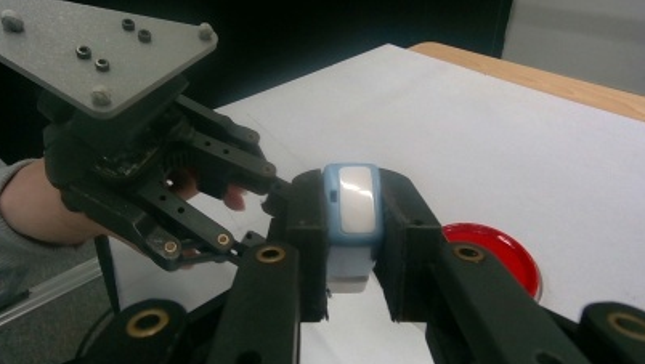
Please give distance of the spot at (x=445, y=84) from the spot at (x=594, y=97). Answer in m. roughly 0.177 meters
Please give distance of the spot at (x=146, y=212) from the spot at (x=620, y=60). Answer in m. roughly 1.748 meters
Please give distance of the spot at (x=172, y=350) from the spot at (x=352, y=323). Answer in m. roughly 0.195 meters
